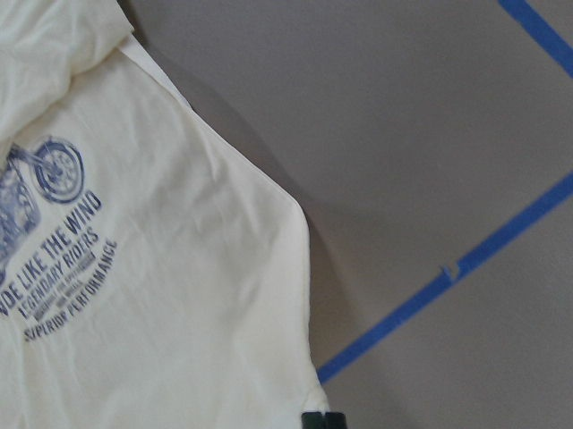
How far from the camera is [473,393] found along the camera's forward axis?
263 millimetres

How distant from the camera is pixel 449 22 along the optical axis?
0.240 m

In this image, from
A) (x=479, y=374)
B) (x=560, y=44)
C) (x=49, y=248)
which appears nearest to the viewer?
(x=560, y=44)

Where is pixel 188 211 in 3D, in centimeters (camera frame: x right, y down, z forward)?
(-7.1, -0.1, 29.8)

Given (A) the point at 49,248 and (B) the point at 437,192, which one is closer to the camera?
(B) the point at 437,192

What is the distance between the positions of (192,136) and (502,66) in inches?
7.84

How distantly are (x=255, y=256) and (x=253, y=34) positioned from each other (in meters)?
0.149

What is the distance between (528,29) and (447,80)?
4.9cm

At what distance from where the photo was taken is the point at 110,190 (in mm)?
312

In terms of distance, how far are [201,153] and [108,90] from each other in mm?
89

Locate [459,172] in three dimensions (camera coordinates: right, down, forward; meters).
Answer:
(0.103, -0.024, 0.248)

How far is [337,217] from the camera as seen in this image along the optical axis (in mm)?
272

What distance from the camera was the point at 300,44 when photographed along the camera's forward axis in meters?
0.266

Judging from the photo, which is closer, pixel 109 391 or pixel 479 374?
pixel 479 374

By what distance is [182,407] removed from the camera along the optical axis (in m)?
0.304

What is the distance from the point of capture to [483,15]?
9.25 inches

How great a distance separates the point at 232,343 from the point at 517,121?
0.742ft

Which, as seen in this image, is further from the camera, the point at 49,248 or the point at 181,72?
the point at 49,248

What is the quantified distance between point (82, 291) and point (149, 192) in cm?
10.5

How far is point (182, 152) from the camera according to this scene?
292 mm

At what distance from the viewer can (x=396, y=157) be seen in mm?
258

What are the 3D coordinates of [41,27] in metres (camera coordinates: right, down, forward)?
(-0.188, -0.142, 0.314)

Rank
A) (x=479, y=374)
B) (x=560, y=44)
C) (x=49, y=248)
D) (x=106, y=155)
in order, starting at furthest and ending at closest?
(x=49, y=248) → (x=106, y=155) → (x=479, y=374) → (x=560, y=44)
